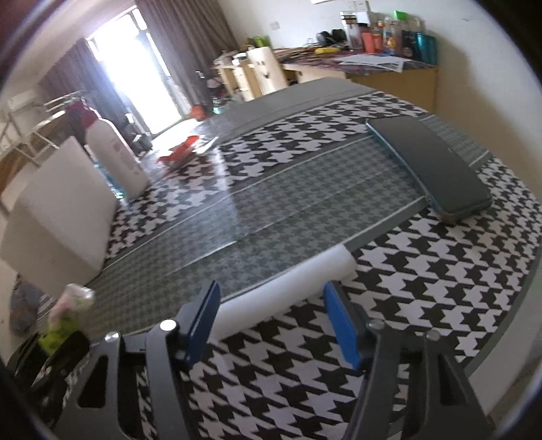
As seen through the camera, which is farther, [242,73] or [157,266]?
[242,73]

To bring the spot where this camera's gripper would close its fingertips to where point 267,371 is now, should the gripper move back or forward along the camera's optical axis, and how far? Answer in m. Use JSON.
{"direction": "back", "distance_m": 0.032}

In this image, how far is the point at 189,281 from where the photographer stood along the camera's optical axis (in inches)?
5.81

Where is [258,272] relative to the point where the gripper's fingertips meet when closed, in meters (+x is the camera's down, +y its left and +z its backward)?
(-0.009, 0.010, -0.007)

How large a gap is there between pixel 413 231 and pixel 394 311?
58mm

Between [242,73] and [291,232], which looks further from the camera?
[242,73]

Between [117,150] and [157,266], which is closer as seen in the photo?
[157,266]

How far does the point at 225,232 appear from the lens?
16.5 cm

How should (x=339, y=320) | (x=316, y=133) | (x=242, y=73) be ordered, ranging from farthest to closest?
(x=242, y=73), (x=316, y=133), (x=339, y=320)

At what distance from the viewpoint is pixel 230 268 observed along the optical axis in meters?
0.144

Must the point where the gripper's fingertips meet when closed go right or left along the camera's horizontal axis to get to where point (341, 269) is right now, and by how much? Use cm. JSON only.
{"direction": "right", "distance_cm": 4.1}

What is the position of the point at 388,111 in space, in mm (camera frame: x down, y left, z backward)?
(-166, -162, -219)

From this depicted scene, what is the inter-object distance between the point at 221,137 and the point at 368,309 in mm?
288

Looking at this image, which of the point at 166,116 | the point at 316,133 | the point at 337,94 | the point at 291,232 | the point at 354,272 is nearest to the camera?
the point at 354,272

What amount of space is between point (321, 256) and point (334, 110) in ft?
0.754

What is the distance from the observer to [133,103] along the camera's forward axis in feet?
7.849

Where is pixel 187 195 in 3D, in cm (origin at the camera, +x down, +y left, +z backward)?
(-3.9, 9.3, -21.4)

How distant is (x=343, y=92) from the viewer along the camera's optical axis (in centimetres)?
28.6

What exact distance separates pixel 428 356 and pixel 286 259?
0.339 ft

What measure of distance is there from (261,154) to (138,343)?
21.0 centimetres

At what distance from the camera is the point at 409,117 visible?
0.181 meters

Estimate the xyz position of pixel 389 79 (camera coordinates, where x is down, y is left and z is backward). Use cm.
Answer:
(-42.5, -33.2, -39.3)

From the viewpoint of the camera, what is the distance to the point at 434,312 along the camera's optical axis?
85 millimetres

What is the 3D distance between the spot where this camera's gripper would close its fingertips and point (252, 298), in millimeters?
15

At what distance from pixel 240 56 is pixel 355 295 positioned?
1.823 m

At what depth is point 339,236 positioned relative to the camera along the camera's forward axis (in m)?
0.134

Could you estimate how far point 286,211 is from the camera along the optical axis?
0.523 feet
